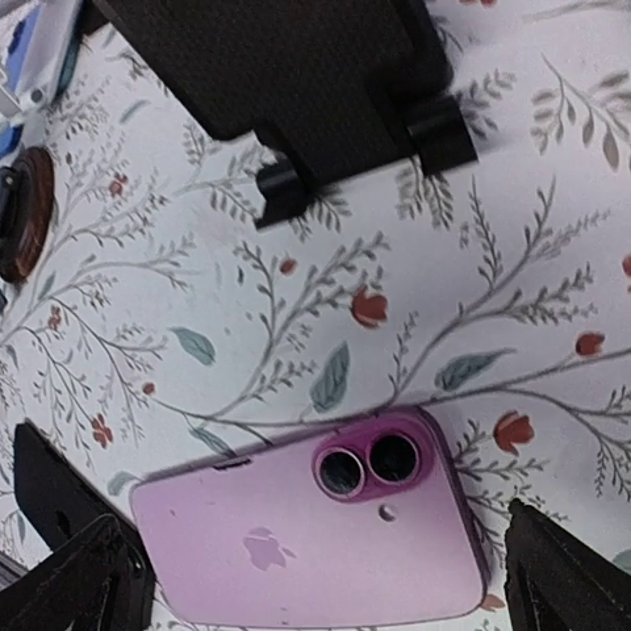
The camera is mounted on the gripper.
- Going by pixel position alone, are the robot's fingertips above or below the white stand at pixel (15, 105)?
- Below.
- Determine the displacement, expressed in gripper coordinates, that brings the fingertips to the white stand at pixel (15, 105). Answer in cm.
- 19.0cm left, then 11.3cm up, then 19.6cm forward.
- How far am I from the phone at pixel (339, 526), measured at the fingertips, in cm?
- 4.4cm.
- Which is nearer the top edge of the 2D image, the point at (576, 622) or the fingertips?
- The fingertips.
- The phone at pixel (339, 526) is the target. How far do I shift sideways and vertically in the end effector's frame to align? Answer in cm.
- 0.8cm right, then 3.2cm down.
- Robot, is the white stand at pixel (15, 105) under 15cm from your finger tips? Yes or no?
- No.
